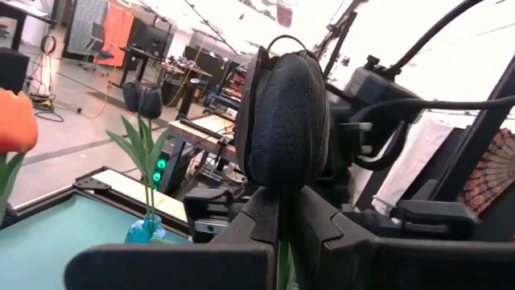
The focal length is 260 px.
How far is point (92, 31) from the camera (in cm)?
542.6
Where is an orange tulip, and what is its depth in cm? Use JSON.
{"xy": [18, 127], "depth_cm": 18.0}
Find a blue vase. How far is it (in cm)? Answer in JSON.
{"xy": [146, 229], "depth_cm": 45.7}
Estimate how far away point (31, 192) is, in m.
1.82
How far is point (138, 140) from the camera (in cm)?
40.8
